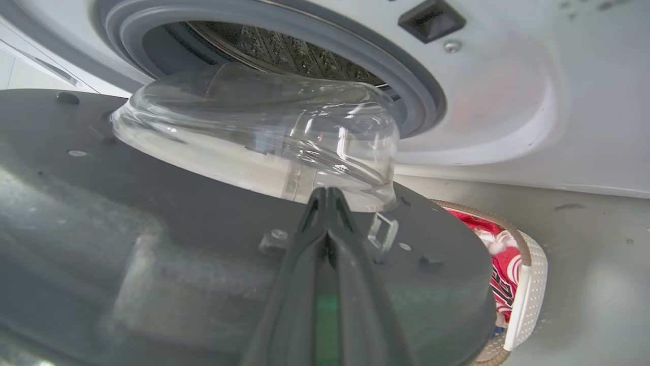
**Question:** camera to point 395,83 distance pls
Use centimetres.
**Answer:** 17

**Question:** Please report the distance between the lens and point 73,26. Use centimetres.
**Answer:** 19

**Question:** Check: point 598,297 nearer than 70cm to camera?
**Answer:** Yep.

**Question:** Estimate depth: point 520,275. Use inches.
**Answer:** 14

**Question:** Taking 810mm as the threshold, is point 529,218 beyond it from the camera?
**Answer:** Nope.

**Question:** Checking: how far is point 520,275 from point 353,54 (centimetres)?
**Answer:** 40

